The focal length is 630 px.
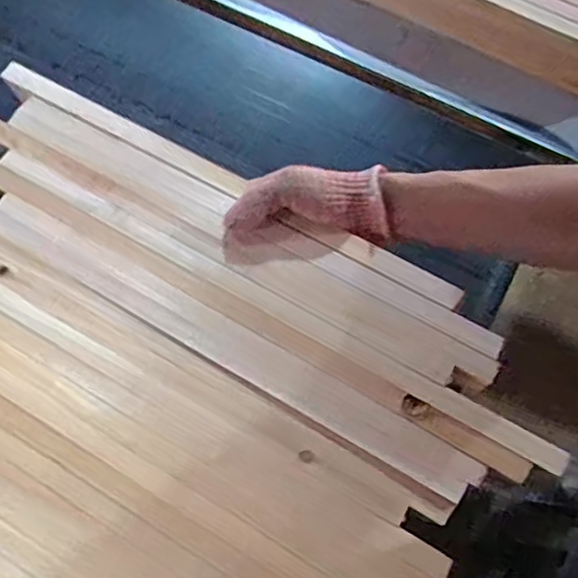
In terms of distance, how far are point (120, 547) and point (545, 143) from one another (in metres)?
0.565

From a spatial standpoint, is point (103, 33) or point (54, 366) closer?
point (54, 366)

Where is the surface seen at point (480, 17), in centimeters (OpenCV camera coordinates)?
(20.3, -28.8, 67.0)

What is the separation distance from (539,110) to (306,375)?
45.3cm

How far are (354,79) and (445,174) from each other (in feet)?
0.800

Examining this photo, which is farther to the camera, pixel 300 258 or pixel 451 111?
pixel 451 111

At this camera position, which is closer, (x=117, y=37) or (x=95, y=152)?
(x=95, y=152)

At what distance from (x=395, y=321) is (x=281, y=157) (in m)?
0.256

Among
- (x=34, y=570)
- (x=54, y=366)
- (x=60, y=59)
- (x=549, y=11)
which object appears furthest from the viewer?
(x=60, y=59)

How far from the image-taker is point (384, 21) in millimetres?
732

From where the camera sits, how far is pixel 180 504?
1.564 feet

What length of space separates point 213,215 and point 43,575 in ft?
1.000

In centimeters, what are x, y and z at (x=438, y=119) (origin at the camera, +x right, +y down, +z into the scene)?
(16.3, -18.5, 68.8)

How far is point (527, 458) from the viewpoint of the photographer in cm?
47.6

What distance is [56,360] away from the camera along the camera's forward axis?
516 mm

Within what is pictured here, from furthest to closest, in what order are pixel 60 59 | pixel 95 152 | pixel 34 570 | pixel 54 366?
pixel 60 59 > pixel 95 152 > pixel 54 366 > pixel 34 570

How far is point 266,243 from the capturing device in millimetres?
534

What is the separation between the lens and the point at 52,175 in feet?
1.872

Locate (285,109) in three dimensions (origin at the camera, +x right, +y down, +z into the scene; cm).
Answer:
(-0.3, -19.5, 68.8)

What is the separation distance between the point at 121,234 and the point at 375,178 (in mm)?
223

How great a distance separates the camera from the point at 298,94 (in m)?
0.694

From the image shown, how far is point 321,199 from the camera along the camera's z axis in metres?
0.525

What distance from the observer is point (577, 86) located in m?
0.687
